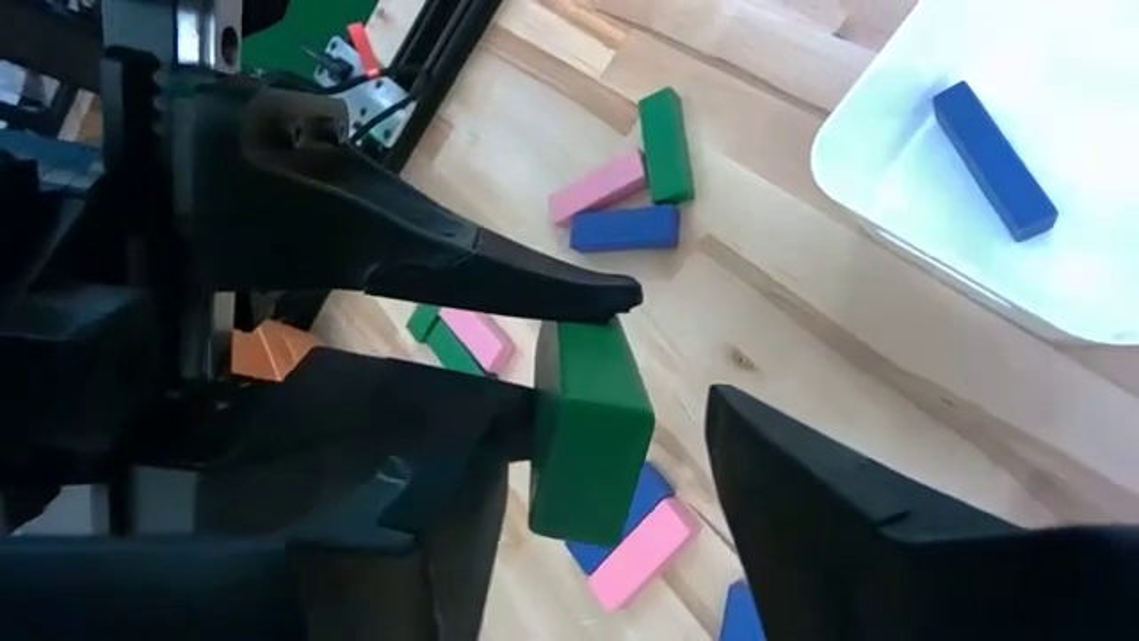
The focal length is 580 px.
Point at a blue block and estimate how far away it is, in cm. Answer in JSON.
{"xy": [1022, 203], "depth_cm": 24.8}
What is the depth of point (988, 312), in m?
0.269
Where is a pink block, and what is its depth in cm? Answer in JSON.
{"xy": [659, 536], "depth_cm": 32.7}
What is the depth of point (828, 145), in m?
0.249
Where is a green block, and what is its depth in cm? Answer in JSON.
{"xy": [595, 408], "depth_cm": 8.3}
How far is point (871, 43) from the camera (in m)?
0.320
